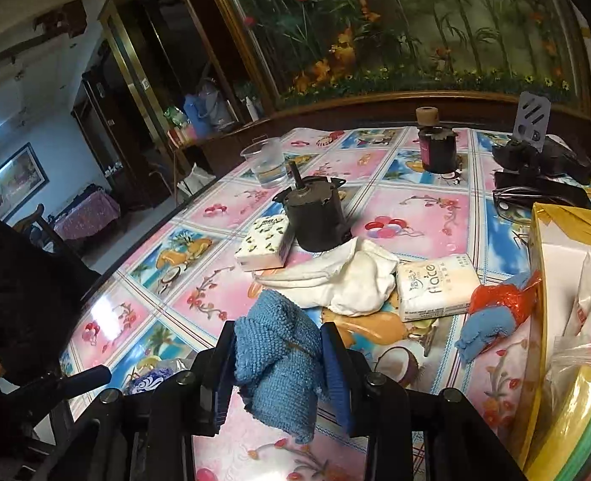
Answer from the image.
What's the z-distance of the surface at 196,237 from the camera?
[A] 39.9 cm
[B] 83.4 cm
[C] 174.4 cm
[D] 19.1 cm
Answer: A
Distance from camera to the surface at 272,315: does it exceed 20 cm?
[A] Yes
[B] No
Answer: B
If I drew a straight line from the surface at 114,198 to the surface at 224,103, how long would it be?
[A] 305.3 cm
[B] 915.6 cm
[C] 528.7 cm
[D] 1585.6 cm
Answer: A
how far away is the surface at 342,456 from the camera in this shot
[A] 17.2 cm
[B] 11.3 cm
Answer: B
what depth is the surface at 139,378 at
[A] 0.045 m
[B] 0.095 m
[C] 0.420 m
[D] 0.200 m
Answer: D
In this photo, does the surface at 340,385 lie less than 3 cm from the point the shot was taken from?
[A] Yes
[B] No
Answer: B
